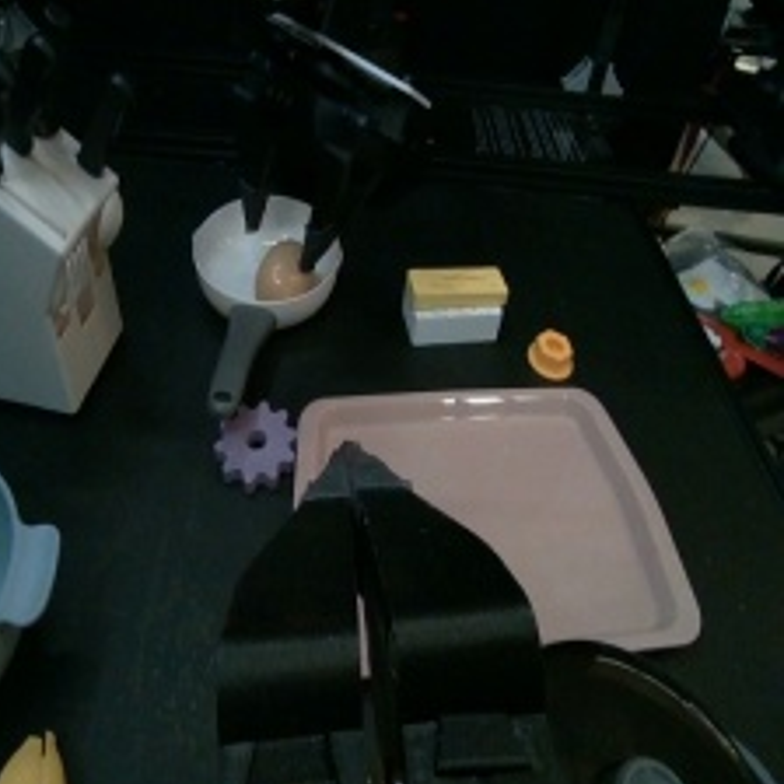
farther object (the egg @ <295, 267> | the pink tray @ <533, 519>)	egg
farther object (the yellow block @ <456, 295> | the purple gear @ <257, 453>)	yellow block
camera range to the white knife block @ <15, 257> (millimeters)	297
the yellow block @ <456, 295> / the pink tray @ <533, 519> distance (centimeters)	14
